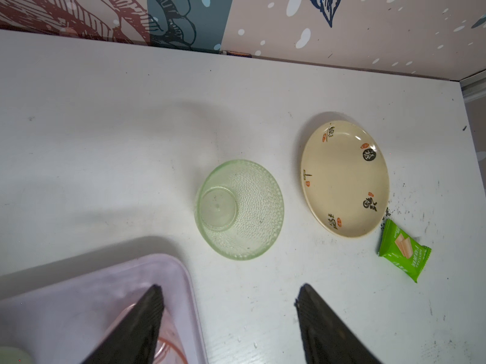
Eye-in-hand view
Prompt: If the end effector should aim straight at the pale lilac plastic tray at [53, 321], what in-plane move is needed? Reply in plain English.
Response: Jog 15.0 centimetres left and 9.5 centimetres down.

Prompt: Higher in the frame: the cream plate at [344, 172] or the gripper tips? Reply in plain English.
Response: In the frame, the cream plate at [344, 172] appears higher than the gripper tips.

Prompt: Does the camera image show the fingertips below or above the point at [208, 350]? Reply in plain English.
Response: The fingertips appear above the point at [208, 350] in the camera image.

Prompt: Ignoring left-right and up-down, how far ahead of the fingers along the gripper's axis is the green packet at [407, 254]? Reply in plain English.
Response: Looks like 15.0 centimetres.

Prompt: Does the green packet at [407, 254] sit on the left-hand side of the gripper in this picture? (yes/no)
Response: no

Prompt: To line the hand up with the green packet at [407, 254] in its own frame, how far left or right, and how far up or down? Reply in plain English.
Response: You'd move 25.7 centimetres right and 13.5 centimetres down.

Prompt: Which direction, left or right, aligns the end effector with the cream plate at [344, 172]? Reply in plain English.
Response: My answer: right.

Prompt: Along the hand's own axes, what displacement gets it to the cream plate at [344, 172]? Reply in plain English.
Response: It's 17.0 centimetres right, 3.9 centimetres down and 20.3 centimetres forward in the gripper's frame.

